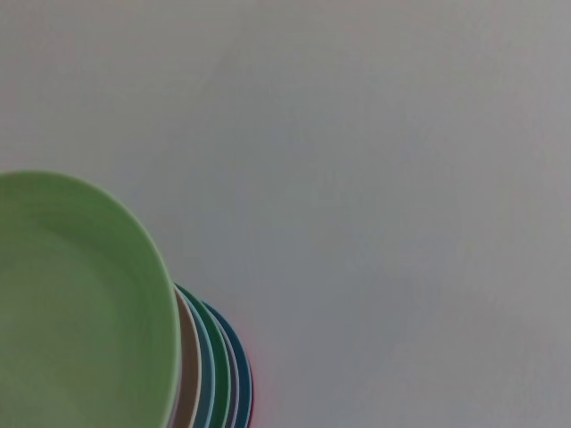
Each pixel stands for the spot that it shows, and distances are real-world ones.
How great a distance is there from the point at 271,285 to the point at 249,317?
3.8cm

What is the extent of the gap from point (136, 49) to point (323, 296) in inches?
13.07

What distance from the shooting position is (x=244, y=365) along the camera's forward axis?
50.8cm

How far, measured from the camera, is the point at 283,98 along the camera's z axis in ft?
1.89

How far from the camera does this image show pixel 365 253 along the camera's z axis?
1.743ft

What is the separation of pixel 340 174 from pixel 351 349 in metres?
0.17

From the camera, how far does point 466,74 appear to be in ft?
1.83

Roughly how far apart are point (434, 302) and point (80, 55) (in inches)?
17.65

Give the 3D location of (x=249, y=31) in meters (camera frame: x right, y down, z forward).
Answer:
(-0.046, -0.200, 0.591)

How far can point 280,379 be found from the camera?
51.7 cm

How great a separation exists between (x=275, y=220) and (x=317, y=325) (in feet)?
0.37

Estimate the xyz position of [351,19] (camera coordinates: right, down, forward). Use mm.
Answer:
(65, -210, 582)

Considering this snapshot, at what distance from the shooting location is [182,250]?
56.0 centimetres

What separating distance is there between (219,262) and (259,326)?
0.254 ft

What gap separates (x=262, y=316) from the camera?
1.754ft

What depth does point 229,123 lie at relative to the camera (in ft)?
1.89

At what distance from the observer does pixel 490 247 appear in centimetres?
51.4

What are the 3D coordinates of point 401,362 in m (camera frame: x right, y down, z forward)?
(0.101, 0.136, 0.501)
